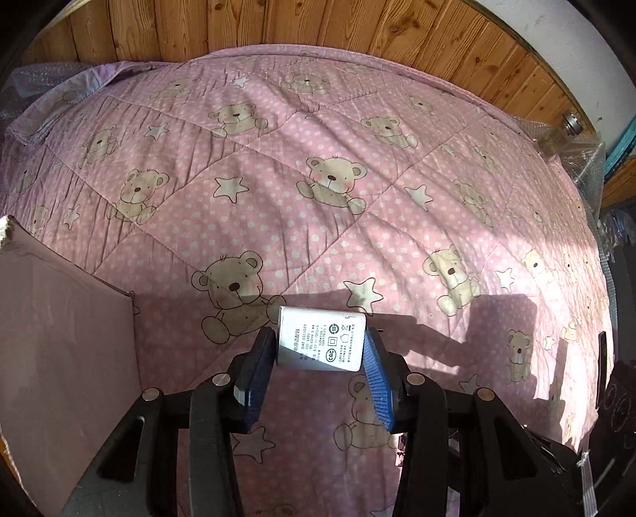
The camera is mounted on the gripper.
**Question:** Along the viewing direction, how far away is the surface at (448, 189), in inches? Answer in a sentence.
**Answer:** The z-distance from the camera to the surface at (448, 189) is 9.1 inches.

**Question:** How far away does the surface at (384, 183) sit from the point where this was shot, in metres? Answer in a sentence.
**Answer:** The surface at (384, 183) is at a depth of 0.210 metres.

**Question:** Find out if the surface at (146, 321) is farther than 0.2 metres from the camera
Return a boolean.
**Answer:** false

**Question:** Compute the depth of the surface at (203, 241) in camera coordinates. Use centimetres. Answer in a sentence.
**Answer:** Along the camera's viewing axis, the surface at (203, 241) is 16.4 centimetres out.

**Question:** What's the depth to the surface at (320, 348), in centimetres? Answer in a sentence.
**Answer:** Measured from the camera, the surface at (320, 348) is 11.5 centimetres away.

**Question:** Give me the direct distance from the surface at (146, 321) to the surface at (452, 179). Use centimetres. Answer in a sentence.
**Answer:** The direct distance between the surface at (146, 321) and the surface at (452, 179) works out to 32.7 centimetres.

